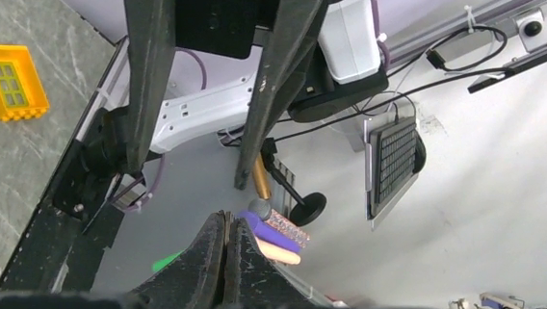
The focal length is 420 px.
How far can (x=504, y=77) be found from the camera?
1.928 feet

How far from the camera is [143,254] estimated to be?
26.21 inches

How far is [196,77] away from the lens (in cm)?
88.5

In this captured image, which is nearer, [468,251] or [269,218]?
[269,218]

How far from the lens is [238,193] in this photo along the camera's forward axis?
3.070 feet

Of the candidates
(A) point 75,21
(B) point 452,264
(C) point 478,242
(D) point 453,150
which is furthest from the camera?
(B) point 452,264

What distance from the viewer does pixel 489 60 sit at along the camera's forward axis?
0.67 meters

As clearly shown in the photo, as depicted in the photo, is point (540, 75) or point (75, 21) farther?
point (540, 75)

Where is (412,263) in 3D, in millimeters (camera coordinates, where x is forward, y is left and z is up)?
(1783, -589, -465)

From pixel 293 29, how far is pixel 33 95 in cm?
56.5

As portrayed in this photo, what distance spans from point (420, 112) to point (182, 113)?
0.75 meters

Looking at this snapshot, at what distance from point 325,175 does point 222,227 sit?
48.39 inches

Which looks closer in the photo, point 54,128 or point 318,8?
point 318,8

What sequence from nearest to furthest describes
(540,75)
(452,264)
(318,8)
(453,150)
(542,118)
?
(318,8), (540,75), (542,118), (453,150), (452,264)

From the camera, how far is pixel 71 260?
0.56 meters

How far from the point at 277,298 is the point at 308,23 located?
111mm

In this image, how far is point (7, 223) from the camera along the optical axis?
513mm

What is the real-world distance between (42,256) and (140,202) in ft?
0.61

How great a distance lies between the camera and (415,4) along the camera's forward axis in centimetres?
77.5

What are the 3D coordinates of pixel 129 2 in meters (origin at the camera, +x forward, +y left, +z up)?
(0.150, 0.052, 0.055)

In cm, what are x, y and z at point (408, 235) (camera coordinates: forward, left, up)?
(160.6, -51.4, -31.1)

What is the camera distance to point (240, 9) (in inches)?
7.54

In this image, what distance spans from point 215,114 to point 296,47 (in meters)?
0.39
